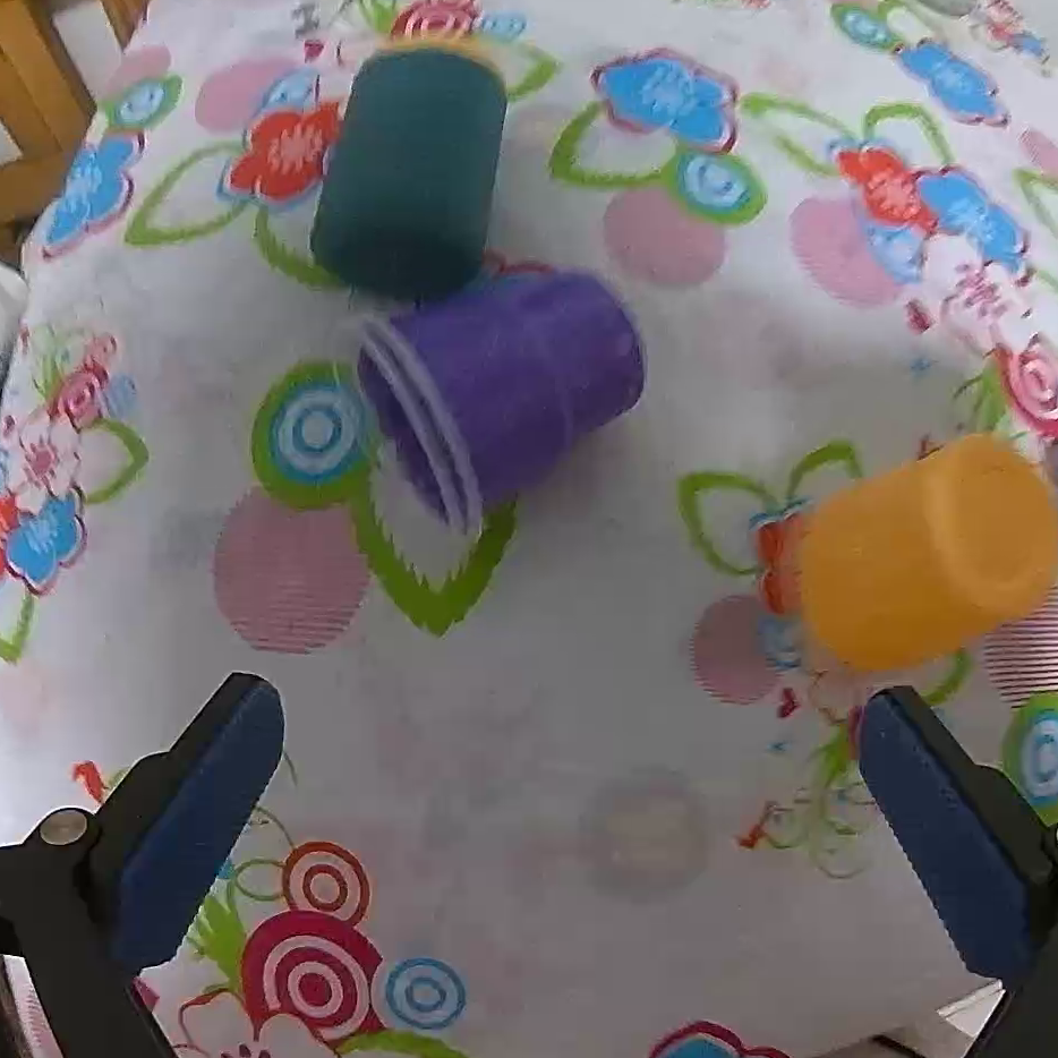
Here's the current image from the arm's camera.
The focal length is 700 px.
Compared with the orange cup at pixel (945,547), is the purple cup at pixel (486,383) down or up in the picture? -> up
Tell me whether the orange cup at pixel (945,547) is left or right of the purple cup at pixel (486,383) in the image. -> right
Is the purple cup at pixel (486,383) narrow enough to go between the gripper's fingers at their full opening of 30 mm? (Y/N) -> N
